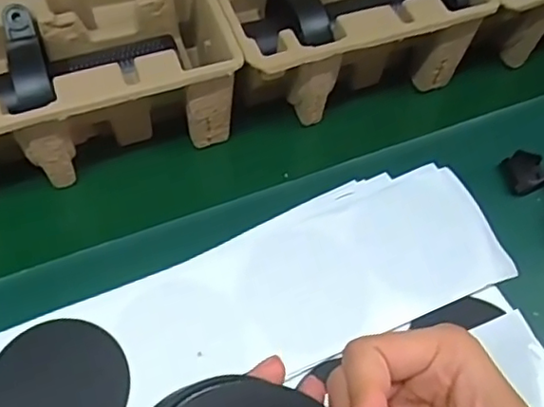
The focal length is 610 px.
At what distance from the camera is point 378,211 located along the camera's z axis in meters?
0.502

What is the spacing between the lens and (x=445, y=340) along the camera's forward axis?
0.807 ft

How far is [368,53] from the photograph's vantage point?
566 mm

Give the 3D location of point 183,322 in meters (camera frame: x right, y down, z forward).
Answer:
(-0.063, 0.084, 0.440)

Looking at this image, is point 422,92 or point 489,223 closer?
point 489,223

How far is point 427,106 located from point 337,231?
207 mm

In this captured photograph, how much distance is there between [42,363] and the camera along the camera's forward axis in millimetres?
423

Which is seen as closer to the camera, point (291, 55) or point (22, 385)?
point (22, 385)

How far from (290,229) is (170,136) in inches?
5.91

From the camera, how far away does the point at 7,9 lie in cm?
48.8

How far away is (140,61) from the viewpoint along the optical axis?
18.05 inches

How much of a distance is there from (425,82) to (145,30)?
269 millimetres

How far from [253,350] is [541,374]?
0.208m

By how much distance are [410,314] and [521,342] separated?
8.4cm

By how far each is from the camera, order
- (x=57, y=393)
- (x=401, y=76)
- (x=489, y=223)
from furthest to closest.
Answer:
1. (x=401, y=76)
2. (x=489, y=223)
3. (x=57, y=393)

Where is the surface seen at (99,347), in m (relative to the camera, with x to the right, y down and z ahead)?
(-0.120, 0.100, 0.430)

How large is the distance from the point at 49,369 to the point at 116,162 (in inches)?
7.97

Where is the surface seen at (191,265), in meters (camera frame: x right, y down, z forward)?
(-0.061, 0.046, 0.463)

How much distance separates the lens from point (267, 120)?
0.581 m

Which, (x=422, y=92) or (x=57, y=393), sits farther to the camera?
(x=422, y=92)

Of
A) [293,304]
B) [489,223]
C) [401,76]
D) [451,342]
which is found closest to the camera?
[451,342]

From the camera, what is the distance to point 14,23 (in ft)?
1.605

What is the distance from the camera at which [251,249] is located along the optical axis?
1.564 ft
